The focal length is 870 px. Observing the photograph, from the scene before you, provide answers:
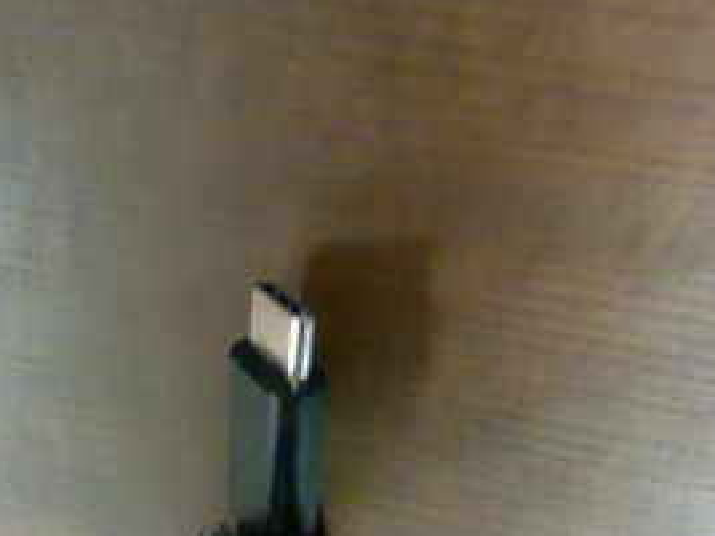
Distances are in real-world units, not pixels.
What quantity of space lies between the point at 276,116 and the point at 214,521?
0.155 feet

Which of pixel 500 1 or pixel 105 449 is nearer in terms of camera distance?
pixel 500 1

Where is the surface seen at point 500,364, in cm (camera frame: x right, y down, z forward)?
(1.3, 0.9, 8.4)

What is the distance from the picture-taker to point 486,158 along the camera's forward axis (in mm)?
77

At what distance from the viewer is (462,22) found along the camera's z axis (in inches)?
2.87

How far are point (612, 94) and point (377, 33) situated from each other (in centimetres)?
2.0

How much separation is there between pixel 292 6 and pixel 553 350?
3.9 centimetres

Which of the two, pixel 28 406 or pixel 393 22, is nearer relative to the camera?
pixel 393 22

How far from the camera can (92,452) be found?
0.318 feet

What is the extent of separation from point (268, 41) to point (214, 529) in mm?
54

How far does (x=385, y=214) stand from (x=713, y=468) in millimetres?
39

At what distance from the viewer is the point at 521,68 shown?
0.074 m

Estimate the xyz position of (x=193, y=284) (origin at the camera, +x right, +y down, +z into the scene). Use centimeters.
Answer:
(-1.7, 0.2, 8.7)

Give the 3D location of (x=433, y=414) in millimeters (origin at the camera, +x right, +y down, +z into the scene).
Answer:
(7, 15, 87)

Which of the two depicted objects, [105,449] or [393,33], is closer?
[393,33]

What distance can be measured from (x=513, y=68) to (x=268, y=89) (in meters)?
0.022

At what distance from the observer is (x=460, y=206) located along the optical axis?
0.079 m

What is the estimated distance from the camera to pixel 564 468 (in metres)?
0.087

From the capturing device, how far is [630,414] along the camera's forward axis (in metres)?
0.083

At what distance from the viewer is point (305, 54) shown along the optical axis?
7.6 cm

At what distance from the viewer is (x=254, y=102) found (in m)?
0.078
